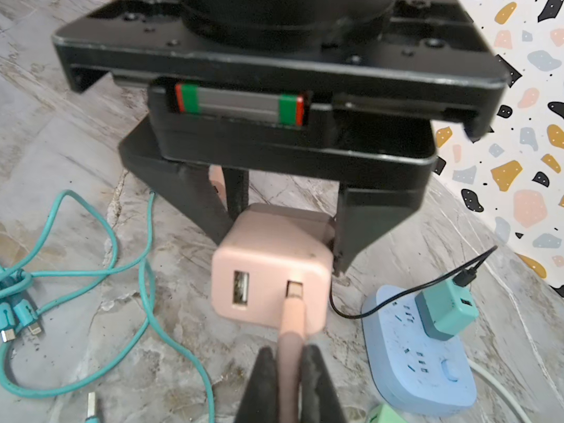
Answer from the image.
Input: What depth would a depth sensor at the camera report for the blue power strip near (x=421, y=372)?
[1] 0.299 m
[2] 0.465 m
Output: [1] 0.299 m
Input: How far is the pink adapter near (x=271, y=253) from where the picture was taken?
[1] 0.117 m
[2] 0.188 m
Output: [1] 0.117 m
Input: Planning a pinch grasp: is the pink adapter near (x=271, y=253) narrower than the 0.02 m finger gap?
[1] Yes
[2] No
Output: [2] No
